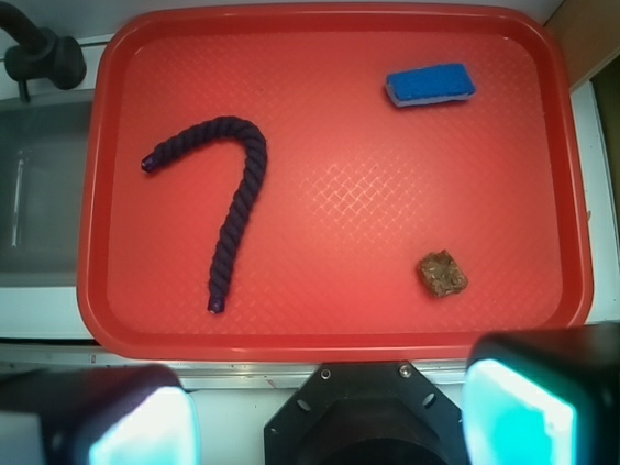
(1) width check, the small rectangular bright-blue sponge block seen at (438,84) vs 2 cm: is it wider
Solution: yes
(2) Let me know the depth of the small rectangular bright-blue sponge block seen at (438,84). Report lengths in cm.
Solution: 30.0 cm
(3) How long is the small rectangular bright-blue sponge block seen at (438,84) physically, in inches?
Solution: 2.8 in
